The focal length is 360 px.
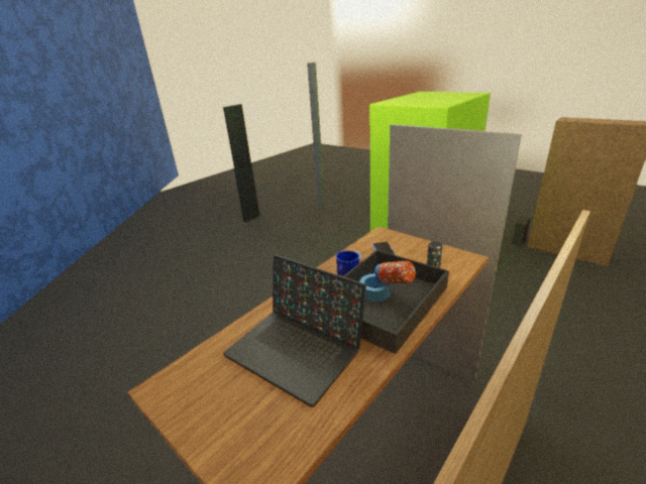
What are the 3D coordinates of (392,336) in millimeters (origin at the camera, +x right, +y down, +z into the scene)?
(199, 271, 1040)

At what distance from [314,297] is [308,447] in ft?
1.379

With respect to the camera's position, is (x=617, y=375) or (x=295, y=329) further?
(x=617, y=375)

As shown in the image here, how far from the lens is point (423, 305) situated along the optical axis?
115.6 cm

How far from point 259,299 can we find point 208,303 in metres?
0.396

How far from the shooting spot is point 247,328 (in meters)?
1.206

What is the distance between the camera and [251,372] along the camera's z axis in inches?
40.66

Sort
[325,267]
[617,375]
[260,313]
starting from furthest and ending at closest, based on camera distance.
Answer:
[617,375], [325,267], [260,313]

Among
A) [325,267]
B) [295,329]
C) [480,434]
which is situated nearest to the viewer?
[480,434]

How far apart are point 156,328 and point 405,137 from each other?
2.083 meters

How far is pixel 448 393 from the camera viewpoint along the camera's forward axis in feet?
6.278

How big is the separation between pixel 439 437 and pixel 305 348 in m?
1.052

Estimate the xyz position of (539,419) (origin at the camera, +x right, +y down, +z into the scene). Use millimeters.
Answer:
(1048, 862, 1751)

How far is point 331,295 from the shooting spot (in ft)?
3.562

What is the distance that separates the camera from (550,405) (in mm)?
1813

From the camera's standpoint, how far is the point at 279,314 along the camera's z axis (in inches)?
48.80

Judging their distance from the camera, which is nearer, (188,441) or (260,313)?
(188,441)

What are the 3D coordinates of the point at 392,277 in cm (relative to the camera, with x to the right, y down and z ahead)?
(23.3, 12.1, 122.1)

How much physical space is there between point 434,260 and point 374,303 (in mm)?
289

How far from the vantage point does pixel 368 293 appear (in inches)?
50.17

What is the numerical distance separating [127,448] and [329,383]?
54.93 inches

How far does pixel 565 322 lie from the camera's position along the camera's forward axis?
2.331m

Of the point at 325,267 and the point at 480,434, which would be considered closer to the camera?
the point at 480,434
